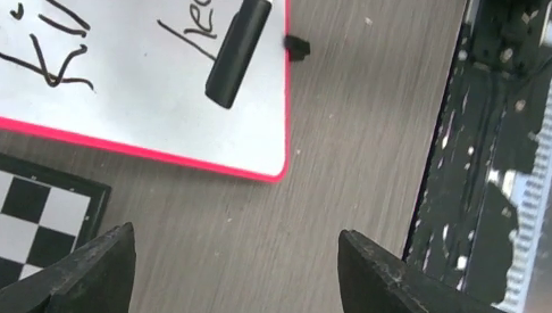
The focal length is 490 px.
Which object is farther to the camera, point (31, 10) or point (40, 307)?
point (31, 10)

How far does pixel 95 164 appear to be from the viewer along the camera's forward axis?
0.46 metres

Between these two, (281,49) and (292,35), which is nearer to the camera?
(281,49)

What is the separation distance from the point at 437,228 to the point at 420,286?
42.4 centimetres

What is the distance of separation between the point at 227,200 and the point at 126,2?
0.708ft

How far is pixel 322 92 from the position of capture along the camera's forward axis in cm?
50.5

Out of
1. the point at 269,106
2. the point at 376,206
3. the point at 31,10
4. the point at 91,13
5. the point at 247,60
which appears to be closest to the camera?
the point at 247,60

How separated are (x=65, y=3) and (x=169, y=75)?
0.09 m

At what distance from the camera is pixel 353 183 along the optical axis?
19.44 inches

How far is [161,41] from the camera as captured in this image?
1.111 feet

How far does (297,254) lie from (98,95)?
259 mm

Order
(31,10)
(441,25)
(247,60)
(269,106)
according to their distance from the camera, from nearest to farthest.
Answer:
(247,60) → (31,10) → (269,106) → (441,25)

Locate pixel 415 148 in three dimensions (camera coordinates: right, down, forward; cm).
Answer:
(14.0, -0.8, 51.0)

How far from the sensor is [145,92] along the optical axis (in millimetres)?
321

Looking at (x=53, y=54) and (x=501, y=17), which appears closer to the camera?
(x=53, y=54)

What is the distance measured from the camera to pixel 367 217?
19.28 inches

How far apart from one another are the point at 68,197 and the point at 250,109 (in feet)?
0.59

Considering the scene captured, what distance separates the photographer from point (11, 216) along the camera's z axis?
0.42m

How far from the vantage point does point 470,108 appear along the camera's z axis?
0.53 metres

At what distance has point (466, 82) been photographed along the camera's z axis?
1.742 feet

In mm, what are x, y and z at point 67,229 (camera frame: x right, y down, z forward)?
(-186, 65, 423)

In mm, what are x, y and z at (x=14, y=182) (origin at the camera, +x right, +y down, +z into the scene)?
(-235, 23, 422)

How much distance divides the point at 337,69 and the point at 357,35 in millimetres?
44
